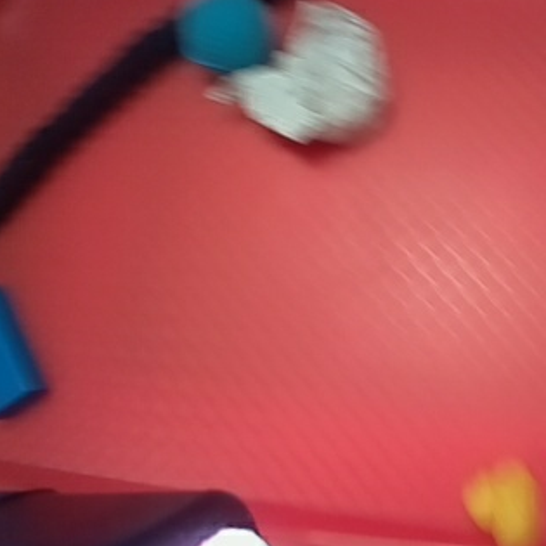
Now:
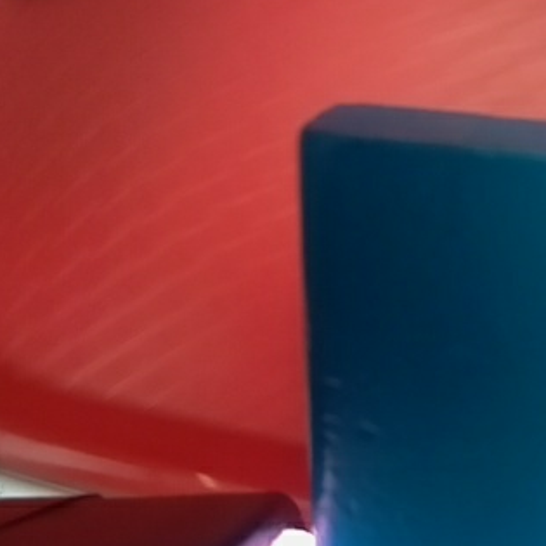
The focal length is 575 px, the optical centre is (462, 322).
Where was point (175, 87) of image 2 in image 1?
[29, 271]
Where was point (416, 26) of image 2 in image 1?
[138, 225]
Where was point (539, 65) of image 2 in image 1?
[198, 233]
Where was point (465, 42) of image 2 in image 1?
[161, 229]
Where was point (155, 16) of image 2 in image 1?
[21, 239]
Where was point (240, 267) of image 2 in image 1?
[53, 360]
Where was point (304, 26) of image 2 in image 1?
[86, 234]
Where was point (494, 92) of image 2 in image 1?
[177, 251]
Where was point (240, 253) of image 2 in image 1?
[54, 352]
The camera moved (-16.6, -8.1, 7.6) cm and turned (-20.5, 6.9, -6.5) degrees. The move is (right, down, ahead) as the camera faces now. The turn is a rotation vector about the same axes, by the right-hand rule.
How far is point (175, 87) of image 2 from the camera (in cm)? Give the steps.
In image 1: (29, 271)
Lens distortion: too large to triangulate
Depth ≈ 14.1 cm
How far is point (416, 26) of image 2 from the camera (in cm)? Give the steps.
In image 1: (138, 225)
Lens distortion: too large to triangulate
Depth ≈ 14.2 cm
